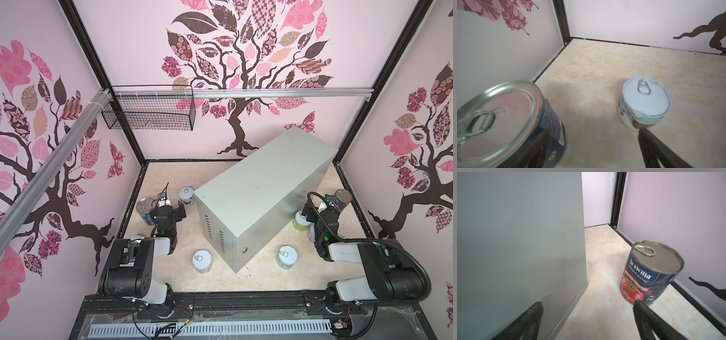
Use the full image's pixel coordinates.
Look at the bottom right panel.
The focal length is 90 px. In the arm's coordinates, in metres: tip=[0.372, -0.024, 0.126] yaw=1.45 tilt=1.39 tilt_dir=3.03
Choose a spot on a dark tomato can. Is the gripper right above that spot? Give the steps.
Dark tomato can: at (644, 279)
Spot straight below the gripper: (589, 337)
Error right in the picture: about 0.089 m
Error up in the picture: about 0.046 m
Picture right, in the arm's axes = (cos(yaw), sin(yaw)) = (cos(1.45), sin(1.45)) = (0.121, 0.993)
Picture up, in the arm's axes = (-sin(yaw), cos(yaw)) = (-0.993, 0.121)
Move = error right * picture right + error up * picture up = 0.089 * (0.121, 0.993) + 0.046 * (-0.993, 0.121) = (-0.035, 0.094) m
Target = tip + move = (0.372, -0.024) + (-0.035, 0.094) = (0.337, 0.070) m
Length of the move = sqrt((-0.035)^2 + 0.094^2) = 0.100 m
Lined up (within 0.02 m)? 0.100 >= 0.02, so no
